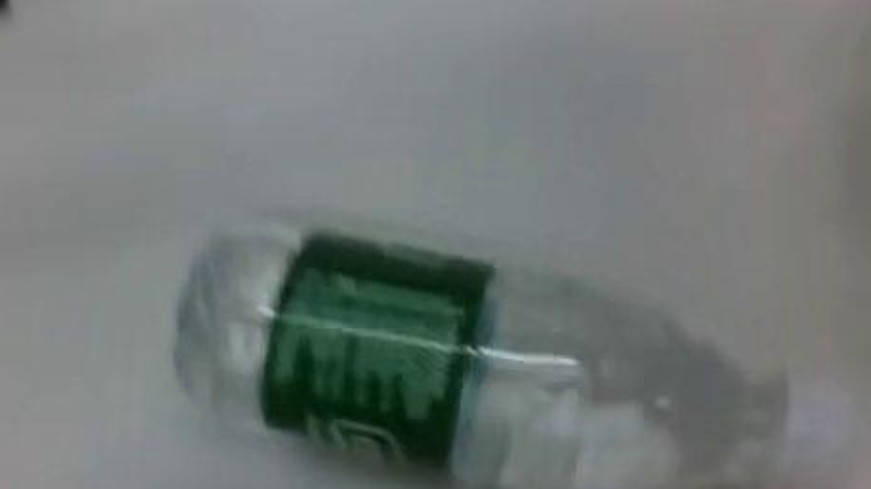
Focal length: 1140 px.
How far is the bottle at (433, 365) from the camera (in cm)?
30.3
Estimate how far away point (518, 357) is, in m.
0.30
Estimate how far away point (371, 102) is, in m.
0.42
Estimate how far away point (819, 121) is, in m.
0.39
